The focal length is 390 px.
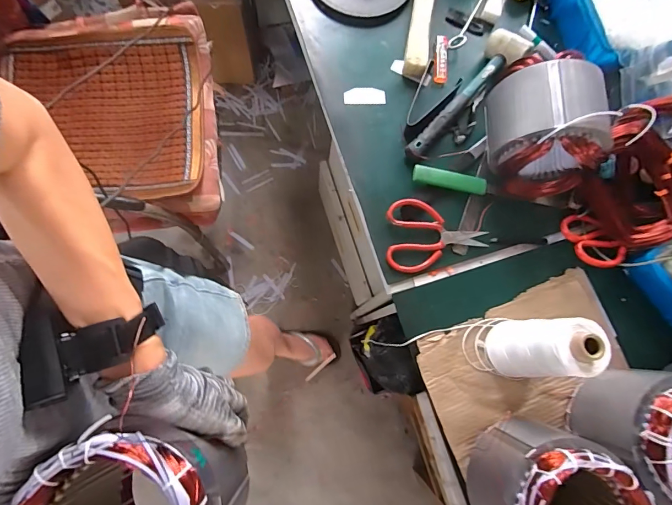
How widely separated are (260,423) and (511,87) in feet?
3.668

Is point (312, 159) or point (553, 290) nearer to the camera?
point (553, 290)

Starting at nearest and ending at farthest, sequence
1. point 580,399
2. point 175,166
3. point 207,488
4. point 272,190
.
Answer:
point 207,488
point 580,399
point 175,166
point 272,190

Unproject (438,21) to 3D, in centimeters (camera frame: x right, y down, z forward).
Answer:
(18.4, -41.3, 69.3)

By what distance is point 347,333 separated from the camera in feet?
4.041

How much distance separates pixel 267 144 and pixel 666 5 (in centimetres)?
109.7

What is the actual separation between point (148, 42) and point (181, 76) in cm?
8.8

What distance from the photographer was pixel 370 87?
2.151 feet

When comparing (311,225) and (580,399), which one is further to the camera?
(311,225)

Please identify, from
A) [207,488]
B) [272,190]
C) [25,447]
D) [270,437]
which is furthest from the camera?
[272,190]

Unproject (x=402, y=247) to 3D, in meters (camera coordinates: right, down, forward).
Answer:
(0.102, -0.008, 0.590)

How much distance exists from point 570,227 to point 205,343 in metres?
0.590

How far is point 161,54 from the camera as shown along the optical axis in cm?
83.6

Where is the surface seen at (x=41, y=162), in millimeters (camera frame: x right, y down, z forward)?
(-212, -65, 277)

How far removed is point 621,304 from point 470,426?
0.306m

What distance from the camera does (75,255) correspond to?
11.34 inches

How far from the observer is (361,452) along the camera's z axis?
120.8cm

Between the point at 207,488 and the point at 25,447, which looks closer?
the point at 25,447

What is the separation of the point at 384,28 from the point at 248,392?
3.132 feet

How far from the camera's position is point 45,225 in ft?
0.899

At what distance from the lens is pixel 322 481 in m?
1.196

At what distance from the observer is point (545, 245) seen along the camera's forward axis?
24.07 inches

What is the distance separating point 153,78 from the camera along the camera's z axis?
850mm
